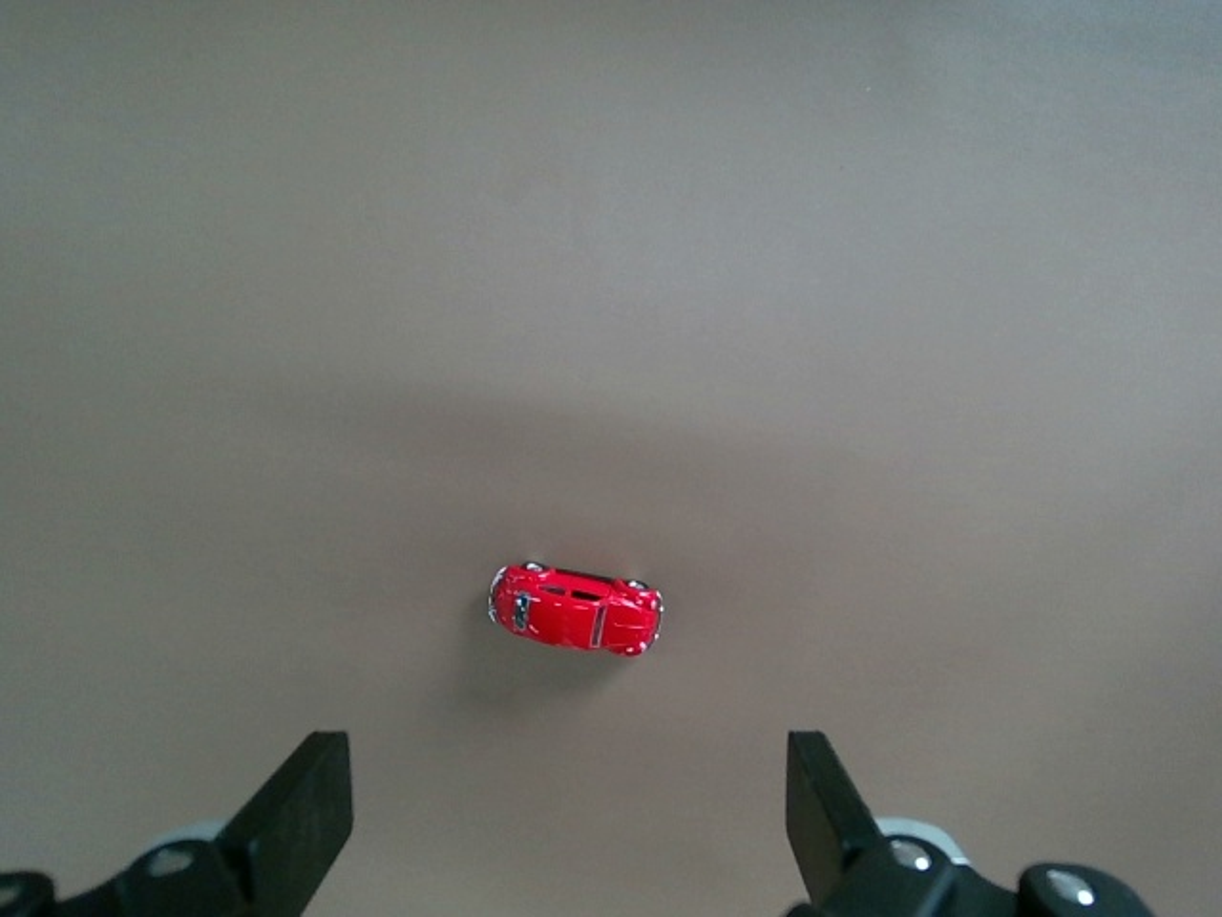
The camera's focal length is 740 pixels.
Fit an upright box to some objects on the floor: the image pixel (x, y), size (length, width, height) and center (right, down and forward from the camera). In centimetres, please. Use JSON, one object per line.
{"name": "red toy car", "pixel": [552, 606], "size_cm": [11.0, 4.1, 4.0], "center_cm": [-2.3, 9.4, 47.5]}

